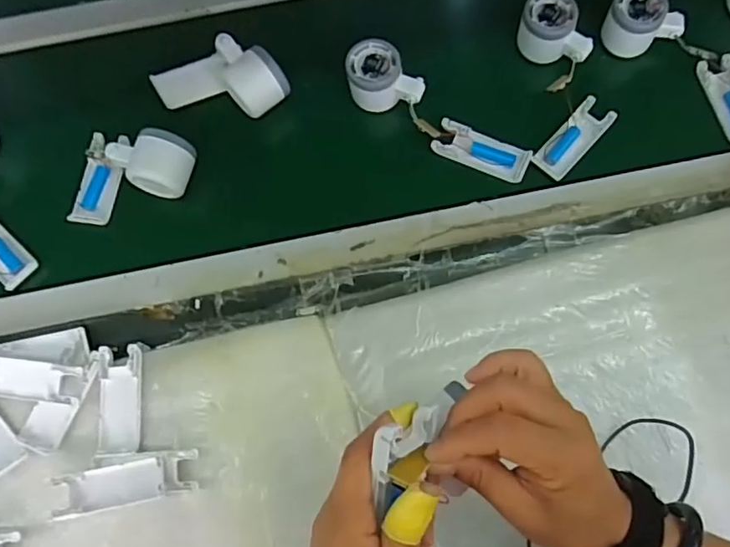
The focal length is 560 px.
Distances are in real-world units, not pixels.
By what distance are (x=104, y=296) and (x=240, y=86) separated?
0.865 feet

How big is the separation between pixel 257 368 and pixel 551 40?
18.70 inches

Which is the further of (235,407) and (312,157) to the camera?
(312,157)

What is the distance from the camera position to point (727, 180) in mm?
569

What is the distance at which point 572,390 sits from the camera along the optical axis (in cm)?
53.2

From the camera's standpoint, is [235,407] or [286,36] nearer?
[235,407]

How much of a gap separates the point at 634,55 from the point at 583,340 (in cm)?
33.7

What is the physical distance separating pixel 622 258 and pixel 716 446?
20.1cm

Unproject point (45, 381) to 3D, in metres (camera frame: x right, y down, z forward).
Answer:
(-0.306, 0.106, 0.565)

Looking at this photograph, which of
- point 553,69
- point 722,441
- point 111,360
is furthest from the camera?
point 553,69

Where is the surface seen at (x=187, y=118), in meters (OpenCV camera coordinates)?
(-0.203, -0.178, 0.681)

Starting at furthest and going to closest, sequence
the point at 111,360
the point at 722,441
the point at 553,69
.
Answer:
the point at 553,69, the point at 111,360, the point at 722,441

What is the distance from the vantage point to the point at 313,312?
0.58 m

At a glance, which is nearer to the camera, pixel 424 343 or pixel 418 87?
pixel 424 343

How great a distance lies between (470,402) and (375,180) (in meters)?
0.41

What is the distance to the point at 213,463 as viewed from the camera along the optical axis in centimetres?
53.2

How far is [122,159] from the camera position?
0.61 meters

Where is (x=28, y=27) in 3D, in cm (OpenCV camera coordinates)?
(-39.6, -29.0, 72.2)

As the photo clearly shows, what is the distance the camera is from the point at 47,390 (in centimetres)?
56.4

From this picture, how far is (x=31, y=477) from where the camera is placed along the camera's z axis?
551 mm

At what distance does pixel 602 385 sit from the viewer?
524 millimetres

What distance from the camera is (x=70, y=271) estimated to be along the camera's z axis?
2.063 ft

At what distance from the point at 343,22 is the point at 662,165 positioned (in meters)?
0.39
